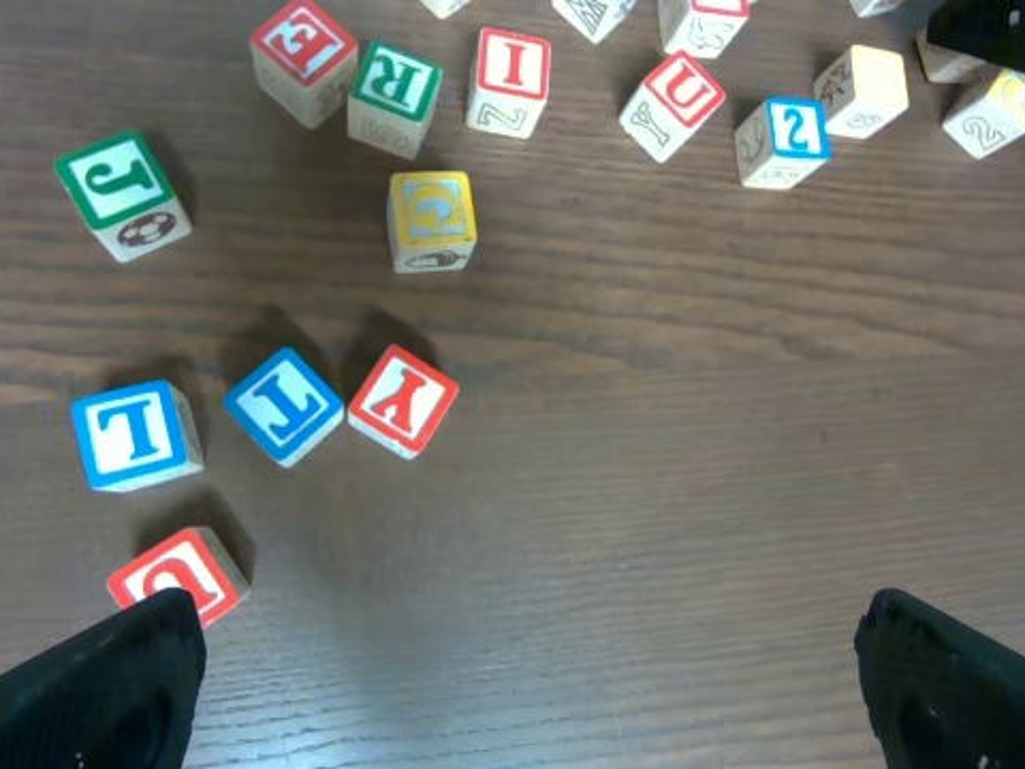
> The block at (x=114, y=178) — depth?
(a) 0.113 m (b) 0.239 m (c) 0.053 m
b
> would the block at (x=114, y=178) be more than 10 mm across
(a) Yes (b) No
a
